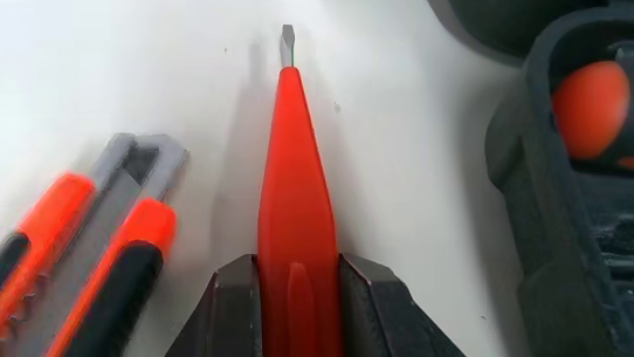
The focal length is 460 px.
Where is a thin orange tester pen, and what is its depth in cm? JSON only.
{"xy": [289, 152], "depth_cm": 10.4}
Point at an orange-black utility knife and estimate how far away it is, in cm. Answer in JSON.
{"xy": [62, 303], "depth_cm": 9.1}
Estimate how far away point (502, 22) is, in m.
0.124
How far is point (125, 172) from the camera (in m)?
0.110
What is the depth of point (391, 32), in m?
0.135
